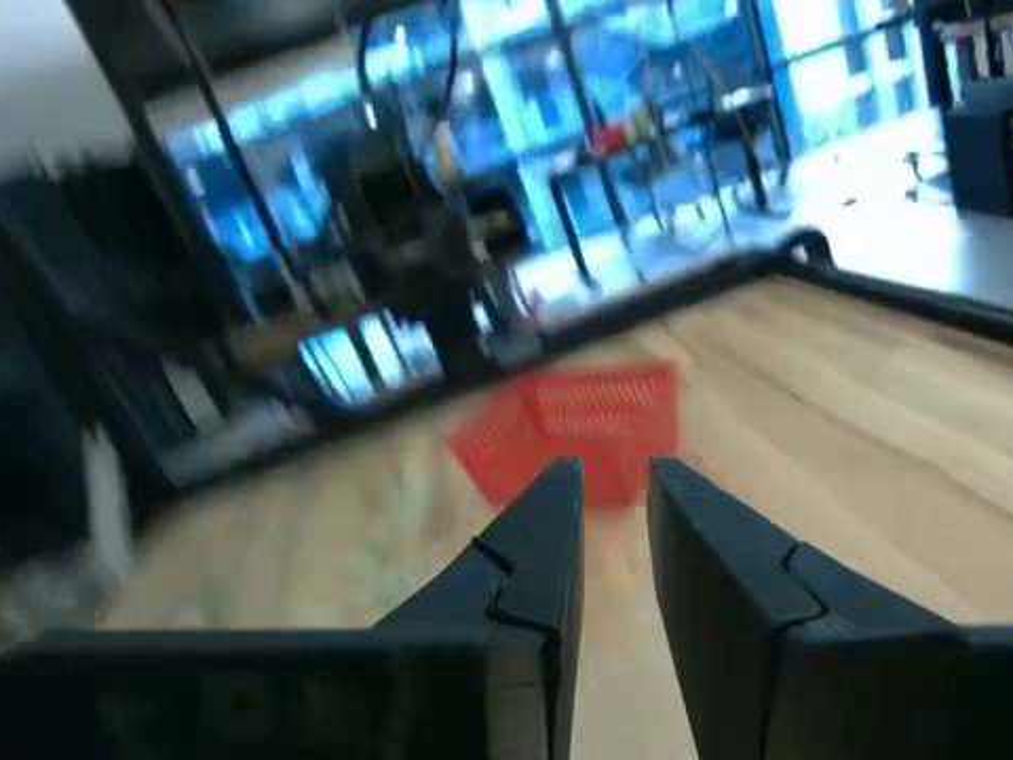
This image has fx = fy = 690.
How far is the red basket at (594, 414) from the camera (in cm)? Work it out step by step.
True span ≈ 16.2 cm
Opposite edges: (450, 445), (676, 433)
Span in the image = sqrt((676 - 450)^2 + (445 - 433)^2) = 226 px
Depth = focal length * true span / span in the image = 690 * 16.2 / 226 = 49.5 cm
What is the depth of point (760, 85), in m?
4.477
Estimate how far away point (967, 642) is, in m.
0.039
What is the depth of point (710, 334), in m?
0.697
